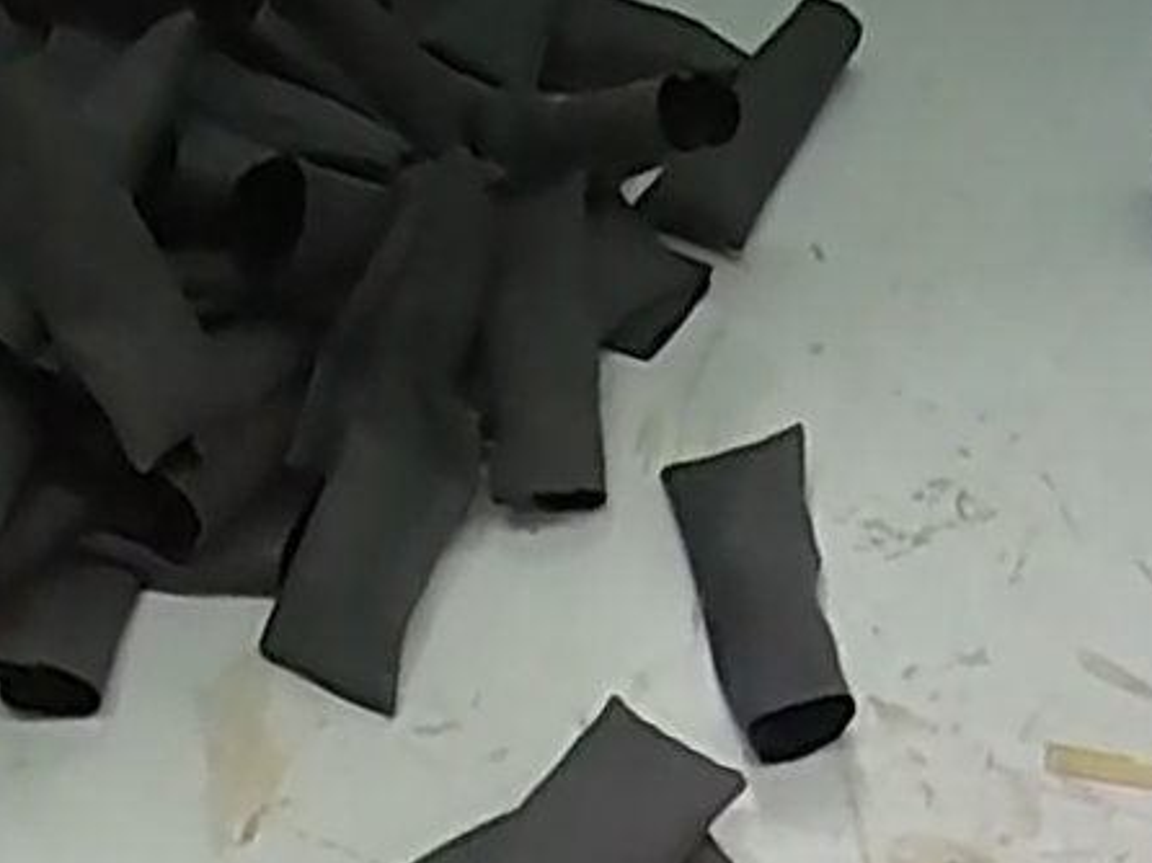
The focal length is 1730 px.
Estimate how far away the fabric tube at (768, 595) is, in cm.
48.7
